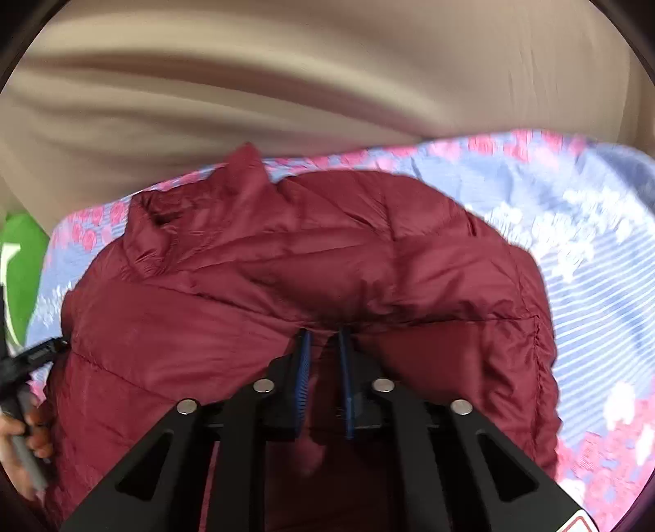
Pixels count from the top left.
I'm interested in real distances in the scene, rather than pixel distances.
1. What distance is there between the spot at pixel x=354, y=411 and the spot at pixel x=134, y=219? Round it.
24 centimeters
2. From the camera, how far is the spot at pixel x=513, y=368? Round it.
9 centimeters
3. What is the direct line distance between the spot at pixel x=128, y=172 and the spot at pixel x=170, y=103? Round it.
10 centimeters
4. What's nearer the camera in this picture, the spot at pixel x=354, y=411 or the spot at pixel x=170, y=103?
the spot at pixel x=354, y=411
